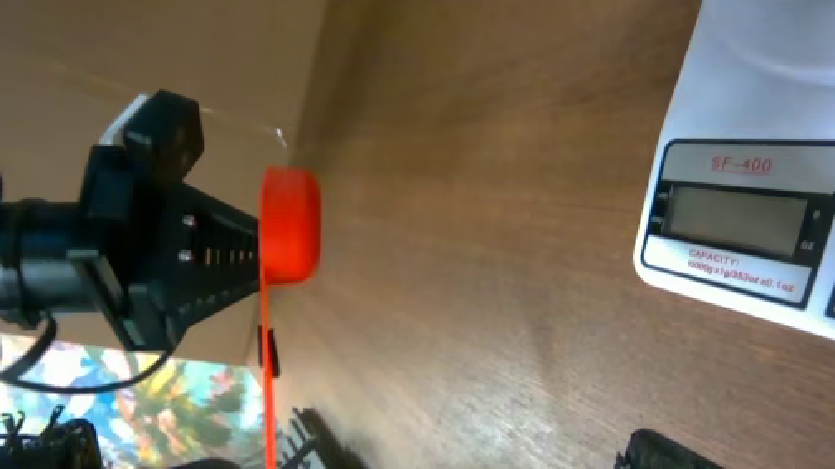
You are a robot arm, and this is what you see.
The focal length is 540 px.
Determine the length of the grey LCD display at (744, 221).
1.9 in
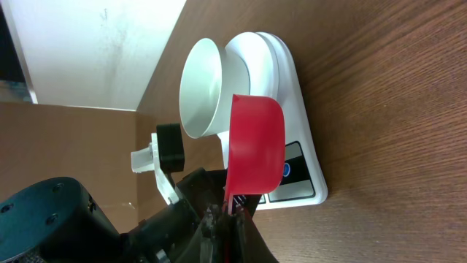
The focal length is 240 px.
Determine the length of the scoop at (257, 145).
1.9 in
